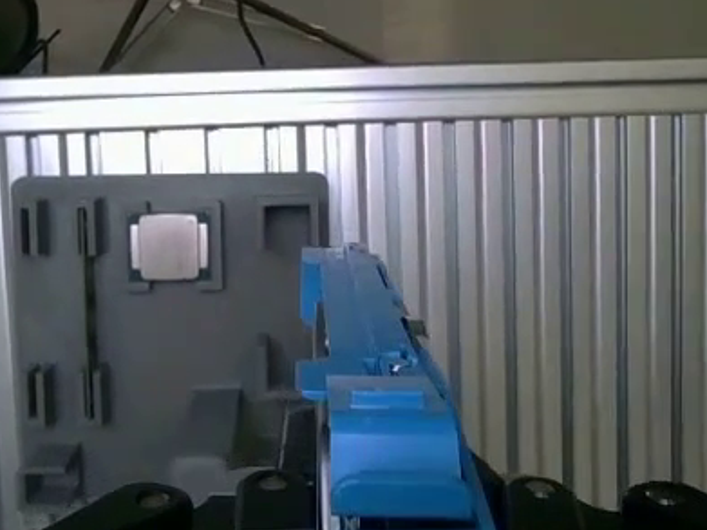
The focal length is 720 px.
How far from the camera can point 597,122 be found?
50.1 cm

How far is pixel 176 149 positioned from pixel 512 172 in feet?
0.75

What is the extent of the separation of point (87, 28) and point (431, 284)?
954 mm

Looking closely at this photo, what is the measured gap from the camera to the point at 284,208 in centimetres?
46.6

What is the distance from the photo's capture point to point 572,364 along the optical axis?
51.7 cm

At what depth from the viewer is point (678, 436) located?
53.3 centimetres

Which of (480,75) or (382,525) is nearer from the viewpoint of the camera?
(382,525)

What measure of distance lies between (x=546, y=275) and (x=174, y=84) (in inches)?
11.18

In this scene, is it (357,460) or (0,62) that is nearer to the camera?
(357,460)

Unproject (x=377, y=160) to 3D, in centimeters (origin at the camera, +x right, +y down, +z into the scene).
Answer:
(1.5, -7.1, 48.2)

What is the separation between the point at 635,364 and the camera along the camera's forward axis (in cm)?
52.2

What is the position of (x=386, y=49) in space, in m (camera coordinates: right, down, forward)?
(0.058, -0.387, 1.270)

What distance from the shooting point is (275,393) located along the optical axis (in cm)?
47.2

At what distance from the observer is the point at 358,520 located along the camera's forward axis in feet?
0.35

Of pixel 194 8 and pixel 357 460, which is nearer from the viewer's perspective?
pixel 357 460

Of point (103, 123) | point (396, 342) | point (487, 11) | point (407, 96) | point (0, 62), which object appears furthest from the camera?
point (487, 11)

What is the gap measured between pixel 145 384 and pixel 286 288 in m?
0.11

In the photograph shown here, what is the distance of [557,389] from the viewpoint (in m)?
0.52

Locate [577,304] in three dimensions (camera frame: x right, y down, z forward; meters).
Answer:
(0.155, 0.027, 0.511)

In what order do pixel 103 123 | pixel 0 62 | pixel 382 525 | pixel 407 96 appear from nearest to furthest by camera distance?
pixel 382 525 < pixel 103 123 < pixel 407 96 < pixel 0 62

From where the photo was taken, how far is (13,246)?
45.2cm

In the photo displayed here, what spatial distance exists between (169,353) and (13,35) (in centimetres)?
92.5

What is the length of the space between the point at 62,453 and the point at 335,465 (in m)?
0.41
